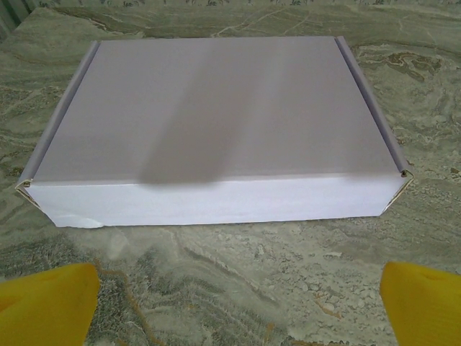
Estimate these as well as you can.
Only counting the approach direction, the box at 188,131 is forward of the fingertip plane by 0.088 metres.
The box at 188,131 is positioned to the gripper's left.
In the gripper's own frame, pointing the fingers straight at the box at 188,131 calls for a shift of 0.029 metres left and 0.023 metres up.
